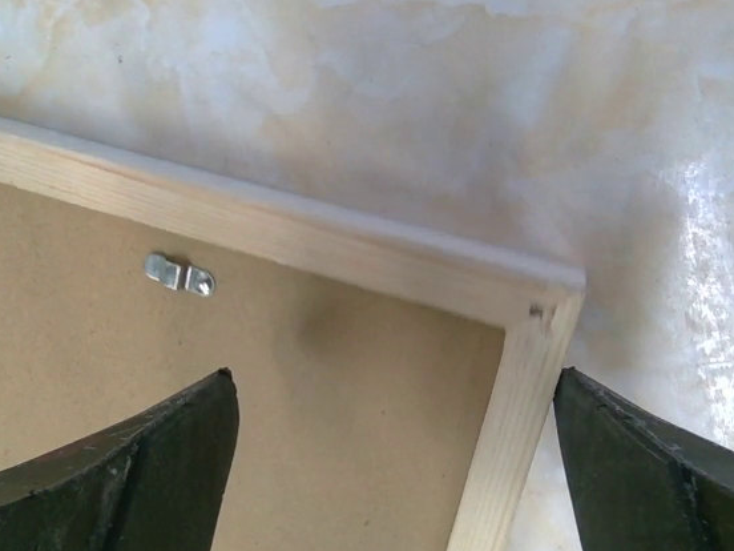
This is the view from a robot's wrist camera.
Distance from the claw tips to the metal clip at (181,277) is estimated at 76 mm.
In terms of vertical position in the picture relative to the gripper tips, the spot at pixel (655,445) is further down.
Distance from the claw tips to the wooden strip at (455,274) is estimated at 32 mm.
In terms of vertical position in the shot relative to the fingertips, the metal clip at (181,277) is further up.
